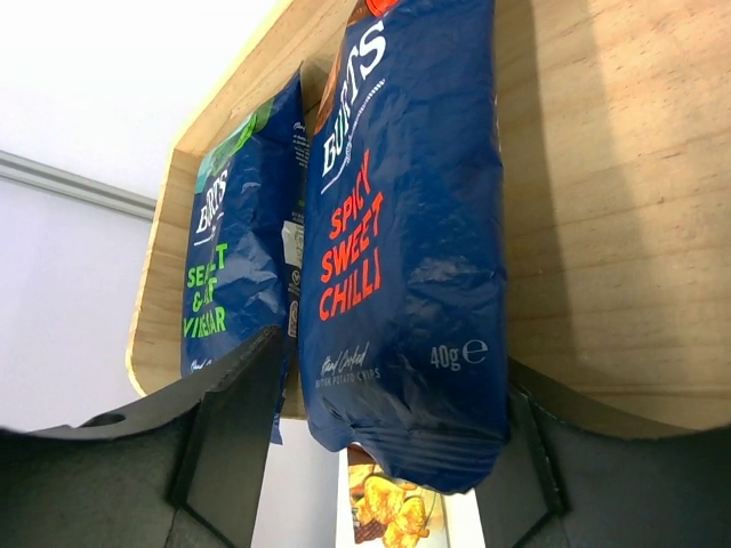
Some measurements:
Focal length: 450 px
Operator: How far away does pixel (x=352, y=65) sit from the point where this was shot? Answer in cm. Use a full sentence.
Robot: Pixel (x=352, y=65) sits 15.1cm from the camera.
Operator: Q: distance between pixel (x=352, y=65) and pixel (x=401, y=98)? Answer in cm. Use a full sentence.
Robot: The vector from pixel (x=352, y=65) to pixel (x=401, y=98) has a length of 3.6cm.
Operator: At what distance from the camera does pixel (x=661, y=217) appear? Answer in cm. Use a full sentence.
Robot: Pixel (x=661, y=217) sits 11.4cm from the camera.
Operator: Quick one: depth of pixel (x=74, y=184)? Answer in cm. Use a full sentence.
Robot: Pixel (x=74, y=184) lies at roughly 66.5cm from the camera.
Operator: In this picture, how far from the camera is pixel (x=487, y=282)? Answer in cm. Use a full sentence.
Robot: The distance from the camera to pixel (x=487, y=282) is 9.9cm.
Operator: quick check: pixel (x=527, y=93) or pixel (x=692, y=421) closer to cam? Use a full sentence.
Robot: Comparing how far pixel (x=527, y=93) and pixel (x=692, y=421) are from the camera, the nearer is pixel (x=692, y=421).
